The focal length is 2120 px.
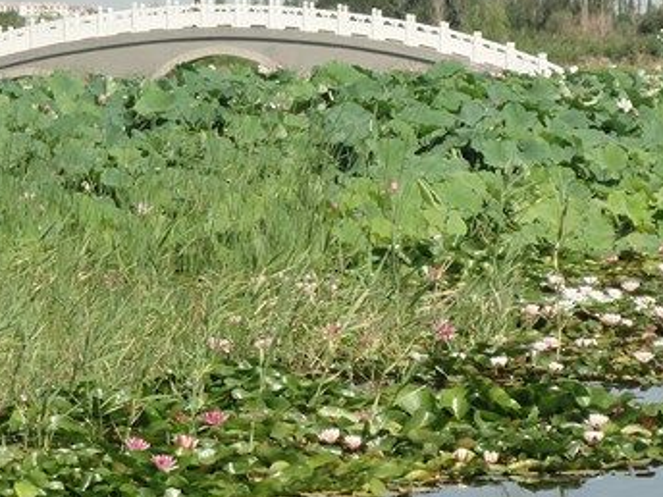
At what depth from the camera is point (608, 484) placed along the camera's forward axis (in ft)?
28.6

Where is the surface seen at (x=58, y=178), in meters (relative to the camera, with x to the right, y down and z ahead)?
(-2.02, -0.52, 15.89)

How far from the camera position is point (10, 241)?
42.5 ft

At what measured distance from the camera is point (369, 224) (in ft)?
50.4

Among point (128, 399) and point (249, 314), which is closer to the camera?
point (128, 399)

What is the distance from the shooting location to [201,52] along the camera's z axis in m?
52.7

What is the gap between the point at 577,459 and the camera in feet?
29.6

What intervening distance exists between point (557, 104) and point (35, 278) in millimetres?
8692

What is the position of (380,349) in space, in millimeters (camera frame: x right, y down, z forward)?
(266, 548, 11500)

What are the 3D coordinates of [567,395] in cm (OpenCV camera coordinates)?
(110, 69, 983)

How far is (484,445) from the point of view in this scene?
29.8 ft

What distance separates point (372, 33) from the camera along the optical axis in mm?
48335

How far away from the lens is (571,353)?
11.9 metres

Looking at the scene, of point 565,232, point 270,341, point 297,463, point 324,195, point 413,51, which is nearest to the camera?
point 297,463

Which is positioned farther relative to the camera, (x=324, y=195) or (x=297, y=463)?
(x=324, y=195)

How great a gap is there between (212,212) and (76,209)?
1460mm

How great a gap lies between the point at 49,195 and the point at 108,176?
1.77 m

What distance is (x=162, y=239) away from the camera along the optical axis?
1288 centimetres

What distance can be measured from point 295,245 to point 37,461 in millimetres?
4402

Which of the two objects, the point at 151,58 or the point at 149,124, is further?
the point at 151,58

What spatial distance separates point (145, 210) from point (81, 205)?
1.18 meters

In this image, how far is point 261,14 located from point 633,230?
104ft

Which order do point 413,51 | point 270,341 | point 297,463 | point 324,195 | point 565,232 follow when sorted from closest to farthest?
1. point 297,463
2. point 270,341
3. point 324,195
4. point 565,232
5. point 413,51
